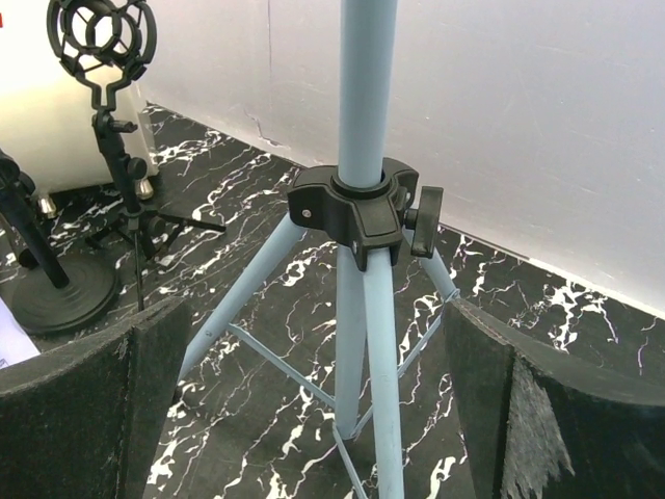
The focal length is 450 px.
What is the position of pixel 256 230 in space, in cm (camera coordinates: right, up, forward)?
(-10.1, 2.5, 60.0)

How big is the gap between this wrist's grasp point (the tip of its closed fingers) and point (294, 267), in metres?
0.405

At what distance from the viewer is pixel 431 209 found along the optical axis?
202 mm

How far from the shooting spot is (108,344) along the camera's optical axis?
99mm

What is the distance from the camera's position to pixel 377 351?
7.79 inches

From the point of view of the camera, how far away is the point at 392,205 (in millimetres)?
189

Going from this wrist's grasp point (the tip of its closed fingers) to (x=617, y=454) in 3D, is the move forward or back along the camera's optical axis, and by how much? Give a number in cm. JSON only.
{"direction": "back", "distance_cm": 9.1}

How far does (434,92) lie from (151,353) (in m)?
0.499

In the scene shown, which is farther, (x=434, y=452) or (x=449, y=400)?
(x=449, y=400)

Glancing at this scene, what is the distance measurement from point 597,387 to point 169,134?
78.9cm

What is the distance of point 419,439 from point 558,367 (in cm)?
35.7

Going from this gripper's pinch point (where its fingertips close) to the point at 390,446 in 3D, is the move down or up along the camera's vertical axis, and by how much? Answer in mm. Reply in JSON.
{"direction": "down", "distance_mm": 75}

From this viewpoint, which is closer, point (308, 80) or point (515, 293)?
point (515, 293)

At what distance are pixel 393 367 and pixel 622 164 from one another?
40.4 centimetres

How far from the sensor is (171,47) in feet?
2.467

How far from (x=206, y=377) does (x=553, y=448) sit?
1.370ft

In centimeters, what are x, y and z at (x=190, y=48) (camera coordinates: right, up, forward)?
(-22.8, 32.4, 72.7)

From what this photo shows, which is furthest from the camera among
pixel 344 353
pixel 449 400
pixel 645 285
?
pixel 645 285

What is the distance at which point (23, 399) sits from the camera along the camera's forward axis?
0.230ft

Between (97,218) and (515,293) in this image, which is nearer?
(515,293)

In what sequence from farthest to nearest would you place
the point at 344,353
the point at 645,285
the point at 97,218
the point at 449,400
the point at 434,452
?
1. the point at 97,218
2. the point at 645,285
3. the point at 449,400
4. the point at 434,452
5. the point at 344,353

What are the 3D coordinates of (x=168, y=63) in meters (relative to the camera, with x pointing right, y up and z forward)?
(-0.281, 0.319, 0.777)

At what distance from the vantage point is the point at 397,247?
187mm

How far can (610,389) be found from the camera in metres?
0.070

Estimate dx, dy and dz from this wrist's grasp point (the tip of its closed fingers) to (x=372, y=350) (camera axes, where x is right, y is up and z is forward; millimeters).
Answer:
(24, -26, 51)

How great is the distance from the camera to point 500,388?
98mm

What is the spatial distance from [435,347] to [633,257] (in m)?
0.254
